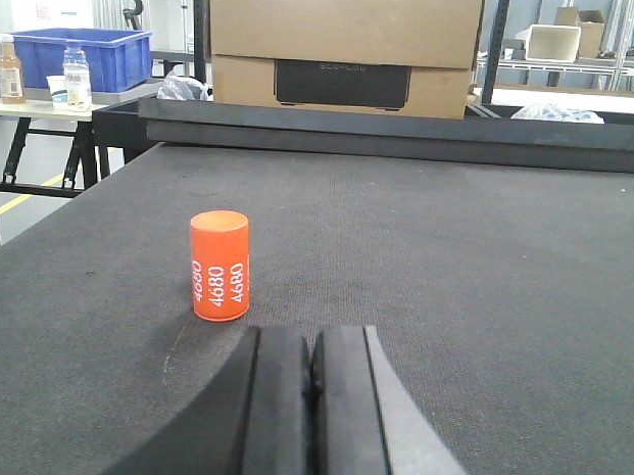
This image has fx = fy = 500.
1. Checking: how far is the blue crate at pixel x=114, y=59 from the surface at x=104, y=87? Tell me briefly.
82 millimetres or so.
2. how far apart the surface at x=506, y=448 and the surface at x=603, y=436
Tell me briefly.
Approximately 64 millimetres.
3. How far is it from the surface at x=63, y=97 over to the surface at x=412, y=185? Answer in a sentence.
They're about 1037 millimetres apart.
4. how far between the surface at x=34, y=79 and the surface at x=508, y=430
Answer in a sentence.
It's about 1539 millimetres.
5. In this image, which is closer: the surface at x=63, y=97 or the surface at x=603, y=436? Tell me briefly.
The surface at x=603, y=436, I think.
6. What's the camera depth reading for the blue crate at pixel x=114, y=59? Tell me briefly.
1397 millimetres.
